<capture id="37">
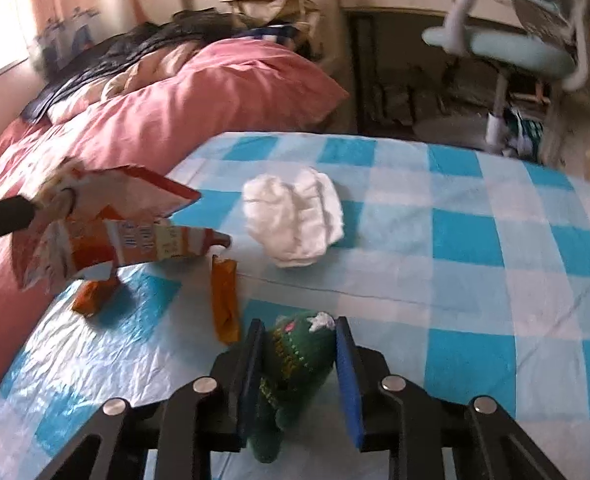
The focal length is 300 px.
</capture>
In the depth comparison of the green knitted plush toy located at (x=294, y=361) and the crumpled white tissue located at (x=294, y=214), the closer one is the green knitted plush toy.
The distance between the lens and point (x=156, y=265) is 22.8 centimeters.
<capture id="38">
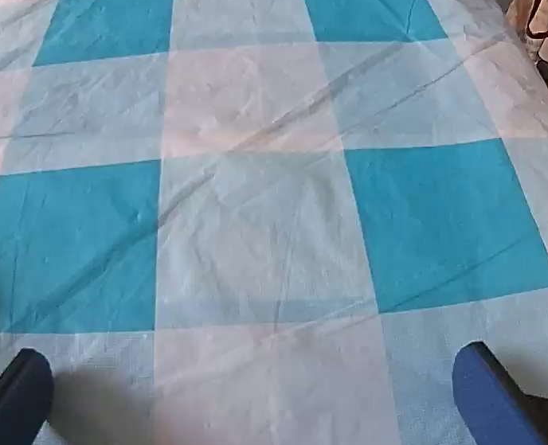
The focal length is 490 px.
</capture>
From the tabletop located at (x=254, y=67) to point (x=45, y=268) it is 10.0 centimeters.
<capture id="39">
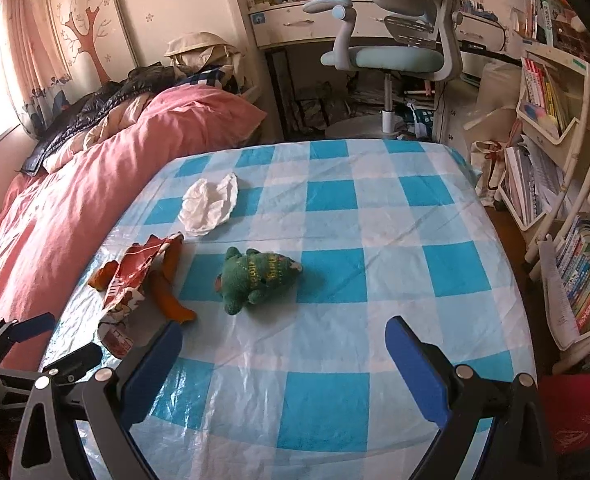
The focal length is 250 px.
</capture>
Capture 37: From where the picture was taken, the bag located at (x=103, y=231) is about 13.3 centimeters away.
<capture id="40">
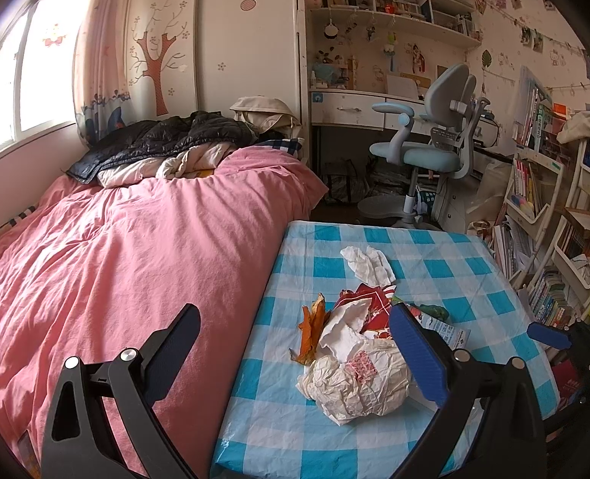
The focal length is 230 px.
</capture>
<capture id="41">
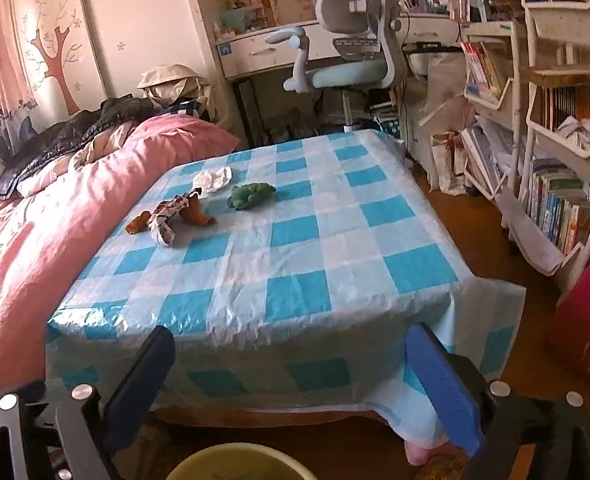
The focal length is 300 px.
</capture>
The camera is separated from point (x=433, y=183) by 119.2 centimeters.
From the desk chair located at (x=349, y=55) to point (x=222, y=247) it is 88.7 centimeters.
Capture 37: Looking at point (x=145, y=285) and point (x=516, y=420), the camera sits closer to point (x=516, y=420).
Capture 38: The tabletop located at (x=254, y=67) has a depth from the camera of 17.0 centimeters.
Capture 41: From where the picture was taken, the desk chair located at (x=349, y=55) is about 89.3 centimeters away.
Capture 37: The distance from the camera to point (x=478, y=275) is 17.4 centimeters.
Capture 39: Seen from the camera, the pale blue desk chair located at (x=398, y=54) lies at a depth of 53.4 centimeters.
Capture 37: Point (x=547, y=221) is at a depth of 19.2 centimeters.
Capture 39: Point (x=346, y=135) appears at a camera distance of 95.9 centimeters.
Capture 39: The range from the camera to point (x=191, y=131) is 52.0 centimeters.
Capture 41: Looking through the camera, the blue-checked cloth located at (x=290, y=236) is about 34.5 centimeters away.
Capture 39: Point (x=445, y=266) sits 18.9 centimeters from the camera.
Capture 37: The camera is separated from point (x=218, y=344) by 17.0 centimeters.
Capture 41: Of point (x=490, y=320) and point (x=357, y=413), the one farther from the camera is point (x=357, y=413).
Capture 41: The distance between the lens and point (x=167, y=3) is 104.0 centimeters.
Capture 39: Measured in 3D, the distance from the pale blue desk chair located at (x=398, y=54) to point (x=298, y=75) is 108.5 centimeters.
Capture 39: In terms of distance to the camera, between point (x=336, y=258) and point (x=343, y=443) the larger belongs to point (x=336, y=258).
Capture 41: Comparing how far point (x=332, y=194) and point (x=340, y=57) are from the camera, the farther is point (x=340, y=57).
